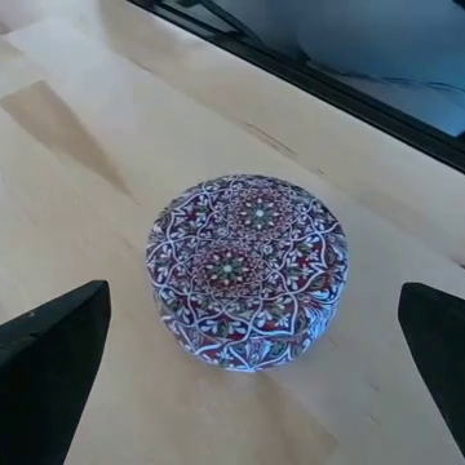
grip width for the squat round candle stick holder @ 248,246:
70 mm
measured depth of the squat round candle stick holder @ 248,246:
152 mm
